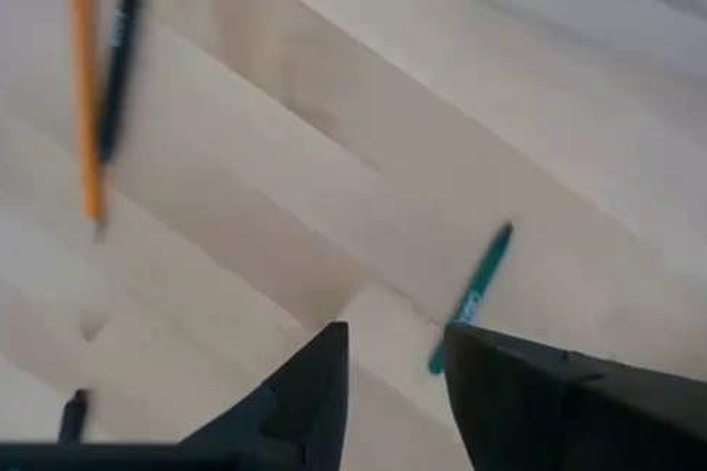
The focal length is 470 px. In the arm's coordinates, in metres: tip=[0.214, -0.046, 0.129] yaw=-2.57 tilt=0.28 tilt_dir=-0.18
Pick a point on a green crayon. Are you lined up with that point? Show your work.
Green crayon: pixel (477, 293)
Going straight down, the gripper lands at: (433, 250)
Error right in the image ≈ 0.022 m
Error up in the image ≈ -0.021 m
Image right, in the arm's axes = (cos(yaw), sin(yaw)) = (cos(-2.57), sin(-2.57)) = (-0.841, -0.541)
Image up, in the arm's axes = (-sin(yaw), cos(yaw)) = (0.541, -0.841)
Move = error right * image right + error up * image up = 0.022 * (-0.841, -0.541) + (-0.021) * (0.541, -0.841) = (-0.030, 0.006) m
Goal = tip + move = (0.214, -0.046) + (-0.030, 0.006) = (0.184, -0.040) m
Distance to move = sqrt((-0.030)^2 + 0.006^2) = 0.031 m
Lined up (within 0.02 m)? 0.031 >= 0.02, so no
